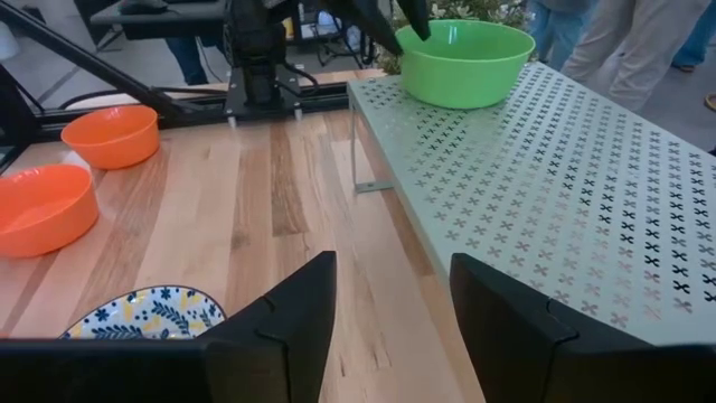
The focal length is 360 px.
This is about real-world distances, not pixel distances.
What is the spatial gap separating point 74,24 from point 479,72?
462.6 cm

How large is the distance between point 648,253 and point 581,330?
15.9 cm

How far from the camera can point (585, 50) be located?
5.061 ft

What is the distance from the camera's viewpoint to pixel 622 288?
0.536 ft

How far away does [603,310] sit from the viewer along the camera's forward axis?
155mm

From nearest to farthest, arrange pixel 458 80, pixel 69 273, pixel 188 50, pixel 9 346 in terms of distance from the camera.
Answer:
pixel 9 346
pixel 458 80
pixel 69 273
pixel 188 50

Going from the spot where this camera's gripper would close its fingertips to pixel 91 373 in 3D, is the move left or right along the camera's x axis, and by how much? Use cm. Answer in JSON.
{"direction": "left", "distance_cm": 3.8}

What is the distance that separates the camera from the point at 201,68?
2.019m

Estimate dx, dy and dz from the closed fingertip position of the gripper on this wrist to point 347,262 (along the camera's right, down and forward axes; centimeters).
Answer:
(-2.4, 3.8, 25.0)

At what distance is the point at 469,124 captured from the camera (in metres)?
0.288

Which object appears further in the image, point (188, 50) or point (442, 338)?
point (188, 50)

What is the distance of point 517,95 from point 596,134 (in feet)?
0.271

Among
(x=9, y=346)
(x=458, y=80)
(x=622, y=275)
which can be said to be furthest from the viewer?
(x=458, y=80)

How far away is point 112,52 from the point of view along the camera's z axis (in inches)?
138.00

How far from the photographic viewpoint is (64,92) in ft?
8.582

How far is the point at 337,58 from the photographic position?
316.0 centimetres

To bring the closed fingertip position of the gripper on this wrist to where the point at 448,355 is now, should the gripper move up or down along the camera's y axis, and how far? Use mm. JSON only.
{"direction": "down", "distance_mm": 99}

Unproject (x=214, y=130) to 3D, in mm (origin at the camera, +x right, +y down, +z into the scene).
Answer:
(-237, -121, 583)

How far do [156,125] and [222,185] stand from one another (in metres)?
0.158

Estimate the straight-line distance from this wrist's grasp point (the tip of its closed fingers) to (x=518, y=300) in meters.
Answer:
0.042

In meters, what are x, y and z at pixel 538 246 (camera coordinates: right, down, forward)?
(0.091, 0.021, 0.185)

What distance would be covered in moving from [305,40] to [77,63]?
3.154 metres

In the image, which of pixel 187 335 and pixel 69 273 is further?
pixel 69 273

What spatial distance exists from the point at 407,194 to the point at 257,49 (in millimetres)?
426

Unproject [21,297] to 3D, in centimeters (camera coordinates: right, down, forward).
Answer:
(-31.5, 8.6, 33.4)

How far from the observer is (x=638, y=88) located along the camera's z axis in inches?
54.61
